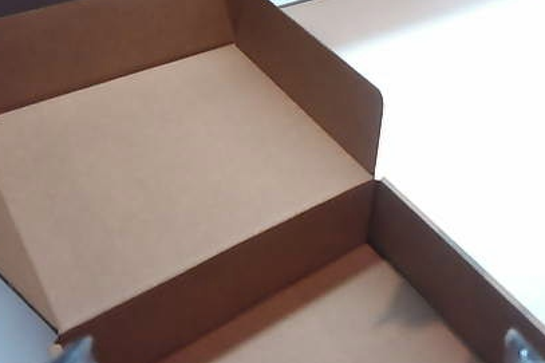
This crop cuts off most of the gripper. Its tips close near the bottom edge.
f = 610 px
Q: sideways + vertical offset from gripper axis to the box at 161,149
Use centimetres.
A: Move the gripper 11.8 cm left and 12.6 cm down.
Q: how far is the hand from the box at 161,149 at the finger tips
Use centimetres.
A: 31.4 cm, roughly.
